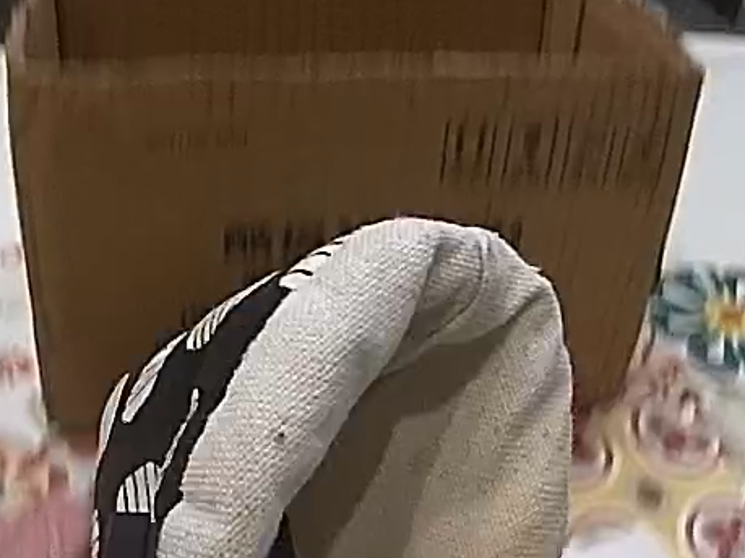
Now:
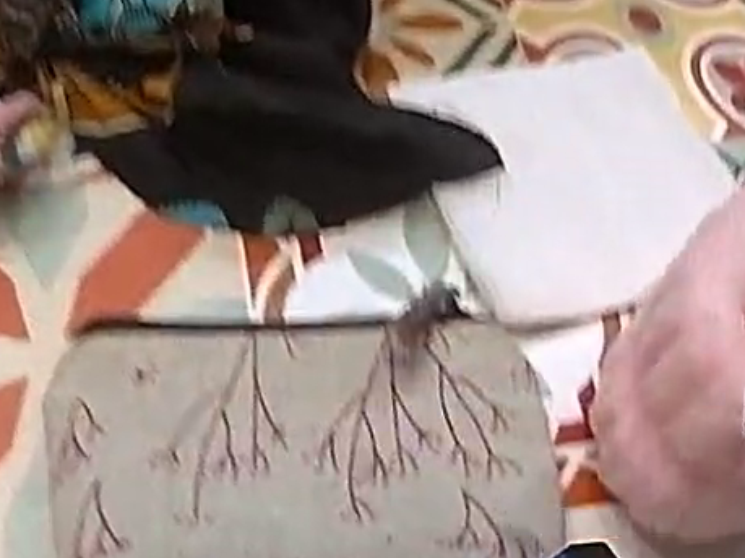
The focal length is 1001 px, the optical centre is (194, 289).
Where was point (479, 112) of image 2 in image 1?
out of view
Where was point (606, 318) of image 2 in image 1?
out of view
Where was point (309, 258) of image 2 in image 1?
out of view
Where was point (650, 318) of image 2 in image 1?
out of view
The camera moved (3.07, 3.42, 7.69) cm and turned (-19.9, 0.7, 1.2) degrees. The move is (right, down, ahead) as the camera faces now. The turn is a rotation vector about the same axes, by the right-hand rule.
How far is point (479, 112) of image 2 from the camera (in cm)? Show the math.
Match in image 1: out of view, so can't triangulate
Estimated depth ≈ 25.2 cm
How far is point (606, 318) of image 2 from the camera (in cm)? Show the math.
Match in image 1: out of view, so can't triangulate
Estimated depth ≈ 22.1 cm
